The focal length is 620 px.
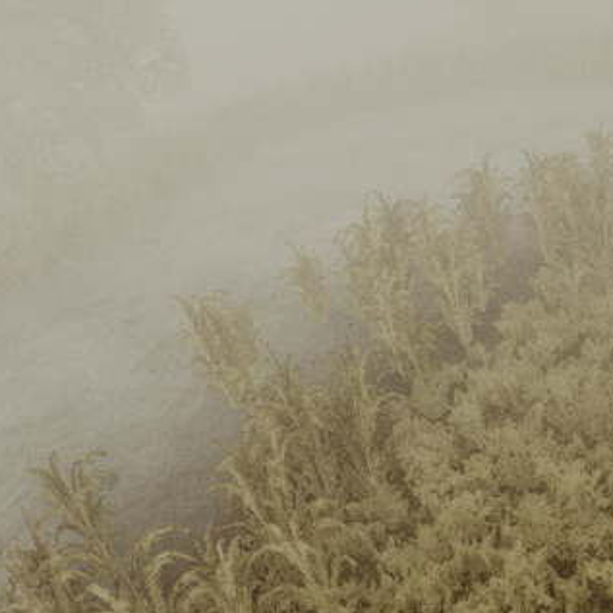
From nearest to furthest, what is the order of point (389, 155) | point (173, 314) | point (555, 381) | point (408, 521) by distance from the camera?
1. point (408, 521)
2. point (555, 381)
3. point (173, 314)
4. point (389, 155)

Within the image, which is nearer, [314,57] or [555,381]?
[555,381]

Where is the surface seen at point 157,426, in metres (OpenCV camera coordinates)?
(-2.25, 1.83, 10.29)

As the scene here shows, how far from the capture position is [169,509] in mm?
8479

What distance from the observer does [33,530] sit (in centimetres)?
650

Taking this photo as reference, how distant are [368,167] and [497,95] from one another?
7598mm

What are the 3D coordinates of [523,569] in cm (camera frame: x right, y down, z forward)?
(187, 223, 525)

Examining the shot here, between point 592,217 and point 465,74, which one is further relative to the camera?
point 465,74

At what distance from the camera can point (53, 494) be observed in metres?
7.30

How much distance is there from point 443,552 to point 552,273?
215 inches

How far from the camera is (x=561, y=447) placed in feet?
22.2

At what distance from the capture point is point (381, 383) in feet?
30.4

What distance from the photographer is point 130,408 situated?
36.2 ft

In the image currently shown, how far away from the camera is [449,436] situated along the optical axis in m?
7.39

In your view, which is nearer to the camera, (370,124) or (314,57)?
(370,124)

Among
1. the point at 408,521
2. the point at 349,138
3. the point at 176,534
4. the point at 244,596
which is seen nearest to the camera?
the point at 244,596

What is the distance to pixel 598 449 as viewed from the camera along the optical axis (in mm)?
6425

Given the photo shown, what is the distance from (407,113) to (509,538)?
844 inches

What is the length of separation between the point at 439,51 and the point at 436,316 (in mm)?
28214

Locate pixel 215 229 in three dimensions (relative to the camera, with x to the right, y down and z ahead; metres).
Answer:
(-2.51, -2.30, 18.32)

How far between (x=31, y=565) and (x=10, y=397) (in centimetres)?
707
